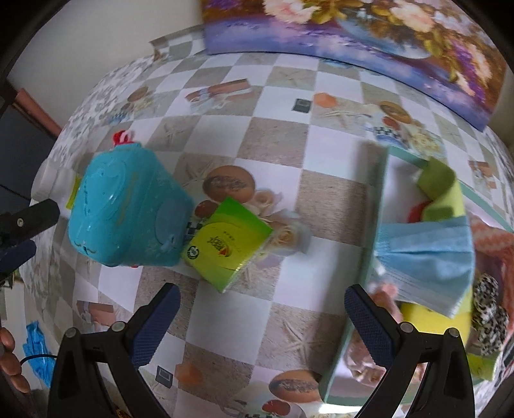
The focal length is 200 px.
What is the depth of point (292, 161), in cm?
18.3
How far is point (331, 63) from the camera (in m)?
0.22
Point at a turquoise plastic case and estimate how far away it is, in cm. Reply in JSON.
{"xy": [128, 205], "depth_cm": 9.4}
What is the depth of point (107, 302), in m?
0.17
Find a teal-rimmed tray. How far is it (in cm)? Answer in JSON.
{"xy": [372, 257], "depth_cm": 12.6}
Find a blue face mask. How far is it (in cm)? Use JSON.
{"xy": [427, 257], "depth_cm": 10.4}
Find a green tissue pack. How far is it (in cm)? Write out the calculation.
Position in the image: (226, 246)
Edges: (201, 276), (251, 212)
Size in pixels = sqrt((251 - 201)^2 + (276 - 212)^2) = 81 px
Physical size: about 6.2 cm
Distance = focal length * physical size / size in pixels = 200 * 6.2 / 81 = 15.3 cm
